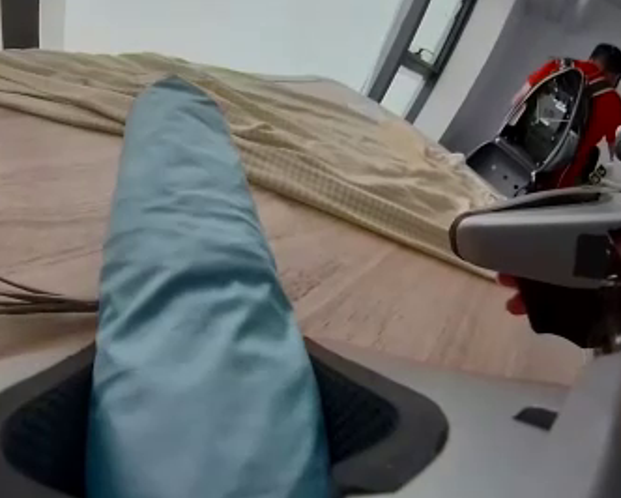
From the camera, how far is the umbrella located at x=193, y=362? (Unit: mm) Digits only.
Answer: 73
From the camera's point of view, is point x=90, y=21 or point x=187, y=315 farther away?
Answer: point x=90, y=21
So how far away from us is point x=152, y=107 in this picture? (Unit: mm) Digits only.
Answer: 110
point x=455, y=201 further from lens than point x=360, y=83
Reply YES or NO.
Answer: NO
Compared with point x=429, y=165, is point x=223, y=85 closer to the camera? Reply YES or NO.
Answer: YES
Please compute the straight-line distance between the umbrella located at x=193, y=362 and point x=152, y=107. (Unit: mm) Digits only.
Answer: 117
